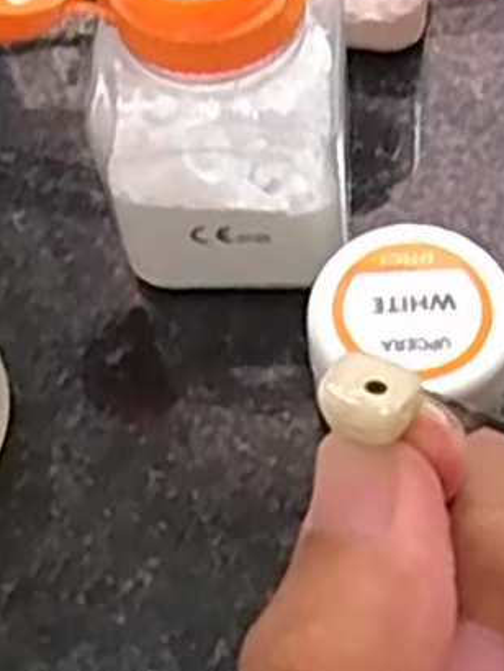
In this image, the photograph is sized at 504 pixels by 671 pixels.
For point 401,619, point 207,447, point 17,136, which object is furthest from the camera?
point 17,136

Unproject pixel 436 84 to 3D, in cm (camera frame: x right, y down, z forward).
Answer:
(3.9, -5.3, 23.8)

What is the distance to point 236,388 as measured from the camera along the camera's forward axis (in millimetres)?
209

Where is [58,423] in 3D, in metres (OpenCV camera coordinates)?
(-0.034, 0.015, 0.209)

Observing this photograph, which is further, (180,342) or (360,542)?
(180,342)

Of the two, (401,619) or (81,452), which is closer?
(401,619)

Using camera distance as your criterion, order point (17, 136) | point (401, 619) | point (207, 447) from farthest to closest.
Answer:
point (17, 136) > point (207, 447) > point (401, 619)

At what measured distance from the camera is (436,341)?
7.00 inches

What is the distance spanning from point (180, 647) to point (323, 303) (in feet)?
0.193

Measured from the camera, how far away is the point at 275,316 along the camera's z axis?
21.4 cm

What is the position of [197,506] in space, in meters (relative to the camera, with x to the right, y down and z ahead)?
(-0.009, 0.029, 0.200)

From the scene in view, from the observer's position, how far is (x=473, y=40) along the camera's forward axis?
0.243 meters

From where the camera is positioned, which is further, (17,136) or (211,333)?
(17,136)

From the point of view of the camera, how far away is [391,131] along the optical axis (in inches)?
9.17

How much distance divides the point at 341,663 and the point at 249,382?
96 mm

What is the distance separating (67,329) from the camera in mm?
218

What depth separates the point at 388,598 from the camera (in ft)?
0.392

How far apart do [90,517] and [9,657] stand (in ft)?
0.081

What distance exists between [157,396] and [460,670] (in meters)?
0.091

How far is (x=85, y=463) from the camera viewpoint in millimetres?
205

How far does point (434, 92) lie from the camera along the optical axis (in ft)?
0.777

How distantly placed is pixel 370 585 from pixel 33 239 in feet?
0.425
